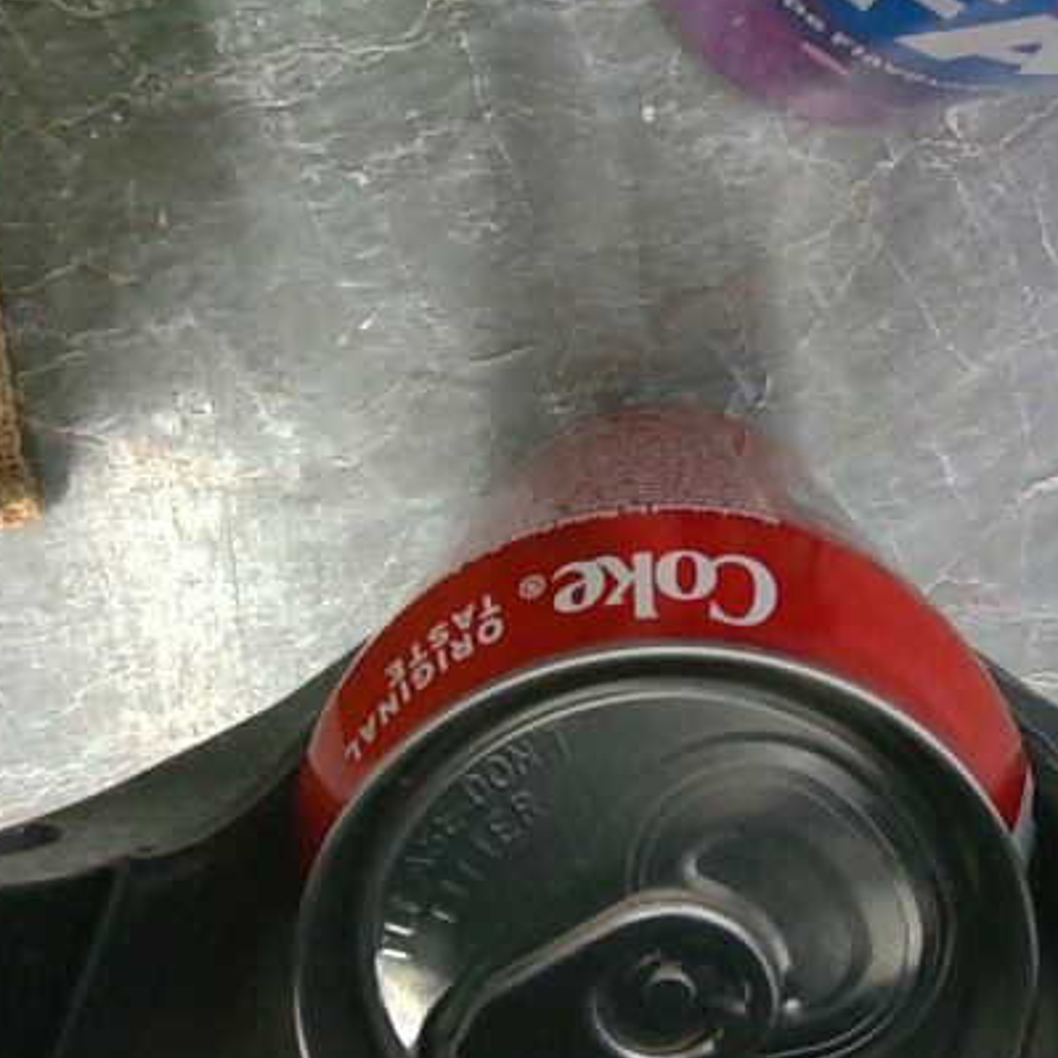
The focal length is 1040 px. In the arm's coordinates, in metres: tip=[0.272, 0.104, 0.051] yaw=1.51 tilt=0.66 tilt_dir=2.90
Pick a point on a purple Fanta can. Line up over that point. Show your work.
Purple Fanta can: at (849, 11)
Where the gripper would land: (668, 661)
Error right in the image ≈ 0.014 m
Error up in the image ≈ 0.080 m
Image right, in the arm's axes = (cos(yaw), sin(yaw)) = (cos(1.51), sin(1.51)) = (0.061, 0.998)
Image up, in the arm's axes = (-sin(yaw), cos(yaw)) = (-0.998, 0.061)
Move = error right × image right + error up × image up = 0.014 × (0.061, 0.998) + 0.080 × (-0.998, 0.061) = (-0.079, 0.019) m
Target = tip + move = (0.272, 0.104) + (-0.079, 0.019) = (0.193, 0.123) m
Distance to move = √((-0.079)² + 0.019²) = 0.081 m
Lined up before the move (within 0.02 m)? 0.081 ≥ 0.02, so no
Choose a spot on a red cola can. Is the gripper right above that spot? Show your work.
Red cola can: at (666, 794)
Where the gripper would land: (668, 661)
Error right in the image ≈ -0.009 m
Error up in the image ≈ 0.014 m (measured parallel to the ground, though from here the point appears below the landing spot)
Image right, in the arm's axes = (cos(yaw), sin(yaw)) = (cos(1.51), sin(1.51)) = (0.061, 0.998)
Image up, in the arm's axes = (-sin(yaw), cos(yaw)) = (-0.998, 0.061)
Move = error right × image right + error up × image up = -0.009 × (0.061, 0.998) + 0.014 × (-0.998, 0.061) = (-0.015, -0.008) m
Target = tip + move = (0.272, 0.104) + (-0.015, -0.008) = (0.257, 0.096) m
Distance to move = √((-0.015)² + (-0.008)²) = 0.017 m
Lined up (within 0.02 m)? 0.017 < 0.02, so yes
